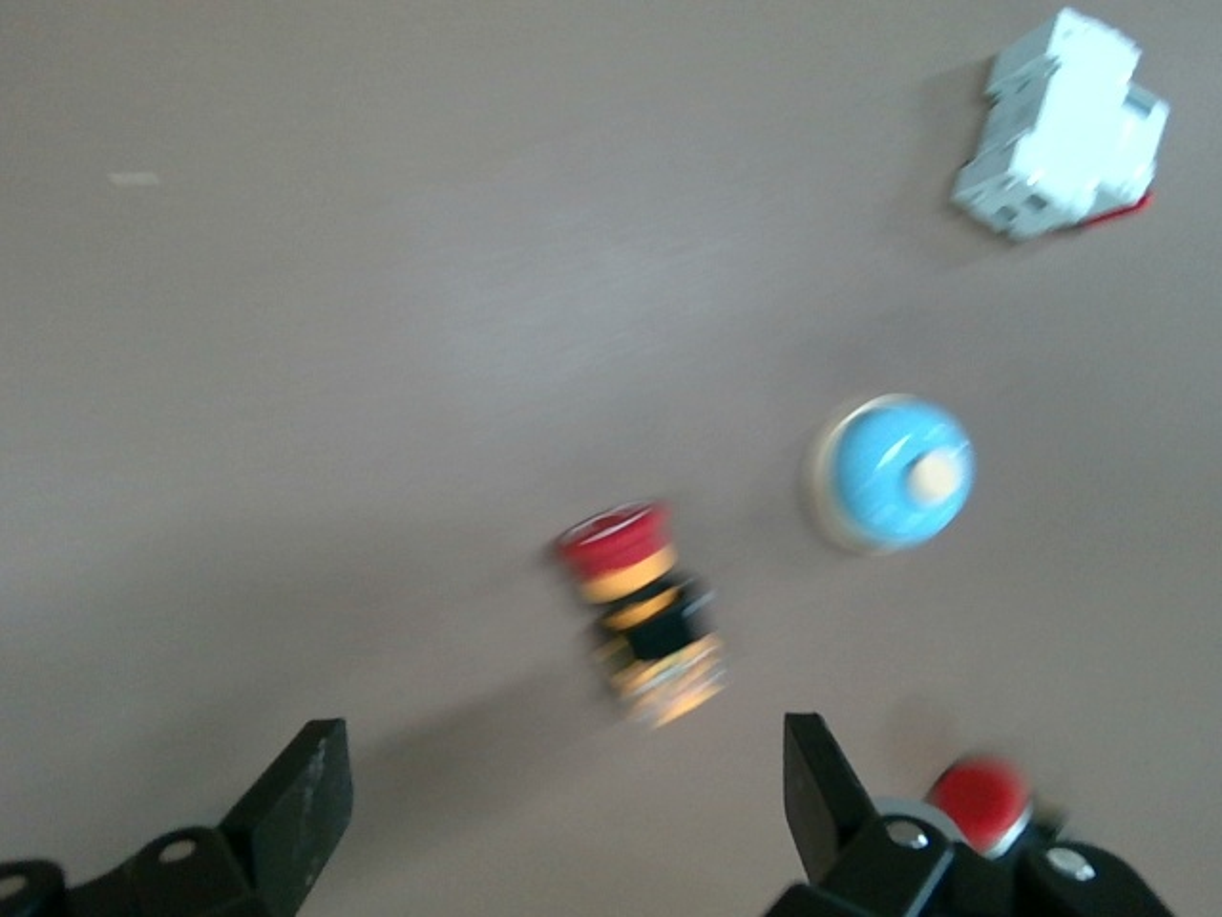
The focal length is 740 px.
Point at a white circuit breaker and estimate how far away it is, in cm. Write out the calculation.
Location: (1072, 134)
Opposite edges: (991, 107), (1155, 161)
Size in the image = √((1155 − 991)² + (161 − 107)²) = 173 px
Actual size ≈ 7.1 cm
Depth = focal length × actual size ÷ size in the image = 740 × 7.1 ÷ 173 = 30.4 cm
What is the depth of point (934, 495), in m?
0.286
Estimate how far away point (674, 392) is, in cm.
30.1
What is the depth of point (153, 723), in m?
0.255
